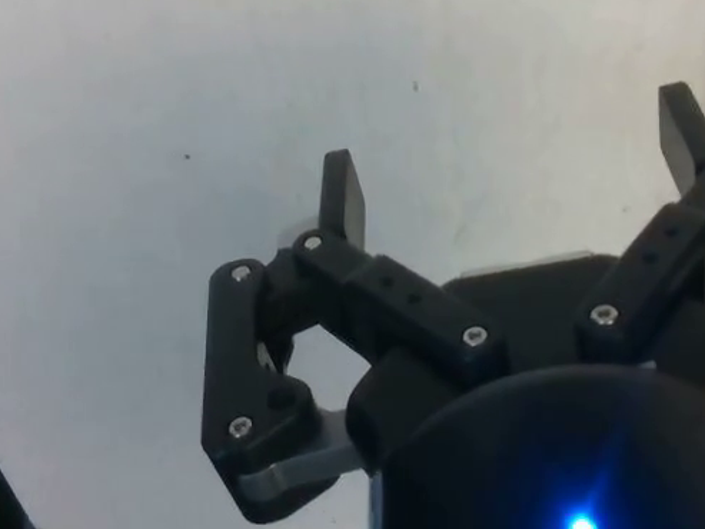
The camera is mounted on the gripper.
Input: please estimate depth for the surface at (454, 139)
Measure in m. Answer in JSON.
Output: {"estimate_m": 0.404}
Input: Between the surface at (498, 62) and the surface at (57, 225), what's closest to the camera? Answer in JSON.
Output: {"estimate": "surface at (498, 62)"}
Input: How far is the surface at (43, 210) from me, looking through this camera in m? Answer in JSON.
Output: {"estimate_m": 0.436}
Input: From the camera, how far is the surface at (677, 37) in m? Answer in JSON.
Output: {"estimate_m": 0.370}
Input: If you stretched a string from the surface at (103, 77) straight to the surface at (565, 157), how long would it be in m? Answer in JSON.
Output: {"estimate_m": 0.214}
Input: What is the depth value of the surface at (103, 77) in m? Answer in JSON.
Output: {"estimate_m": 0.392}
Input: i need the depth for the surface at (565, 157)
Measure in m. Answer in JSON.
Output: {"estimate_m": 0.407}
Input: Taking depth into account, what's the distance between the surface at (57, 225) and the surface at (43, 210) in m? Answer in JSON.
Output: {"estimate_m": 0.010}
